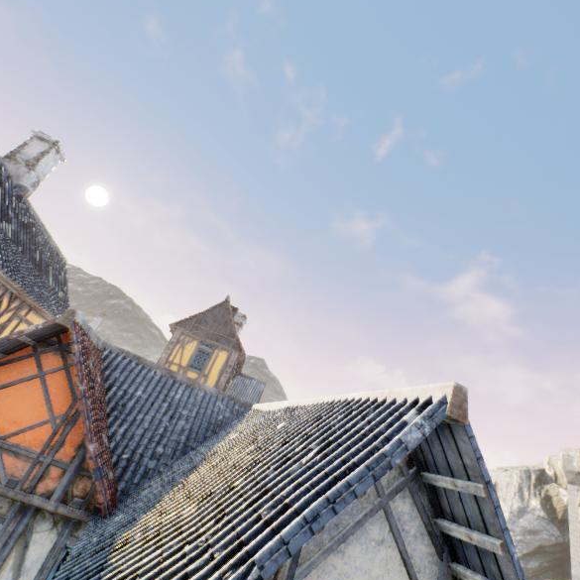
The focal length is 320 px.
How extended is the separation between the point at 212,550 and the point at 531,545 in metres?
40.0

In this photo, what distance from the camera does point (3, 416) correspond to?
573 cm

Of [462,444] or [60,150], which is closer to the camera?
[462,444]

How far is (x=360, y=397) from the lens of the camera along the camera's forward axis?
4.22 metres

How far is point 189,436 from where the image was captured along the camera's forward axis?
7.92m

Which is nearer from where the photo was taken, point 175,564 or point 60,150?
point 175,564

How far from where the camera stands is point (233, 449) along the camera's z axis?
5.35m

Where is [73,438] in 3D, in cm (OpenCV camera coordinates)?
(-400, 278, 595)

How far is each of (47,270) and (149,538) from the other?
12.7m

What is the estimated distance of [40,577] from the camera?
5.53m

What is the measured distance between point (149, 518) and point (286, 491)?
2542 millimetres

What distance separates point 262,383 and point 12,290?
59.5 ft

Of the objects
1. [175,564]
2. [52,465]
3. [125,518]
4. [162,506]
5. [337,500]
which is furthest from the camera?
[52,465]

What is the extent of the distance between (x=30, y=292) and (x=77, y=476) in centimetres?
632

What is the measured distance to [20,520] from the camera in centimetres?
567

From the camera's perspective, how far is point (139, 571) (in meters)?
2.62

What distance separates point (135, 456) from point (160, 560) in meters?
4.98

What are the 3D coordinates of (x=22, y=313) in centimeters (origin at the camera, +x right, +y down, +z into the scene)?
(-891, 83, 1078)

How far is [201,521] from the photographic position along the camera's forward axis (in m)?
3.14

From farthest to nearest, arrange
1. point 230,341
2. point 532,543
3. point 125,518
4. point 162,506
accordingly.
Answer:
1. point 532,543
2. point 230,341
3. point 125,518
4. point 162,506

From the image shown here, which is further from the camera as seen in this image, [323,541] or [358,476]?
[323,541]

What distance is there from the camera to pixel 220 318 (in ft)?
67.1

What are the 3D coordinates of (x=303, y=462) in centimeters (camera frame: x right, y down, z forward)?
(14, 172, 313)
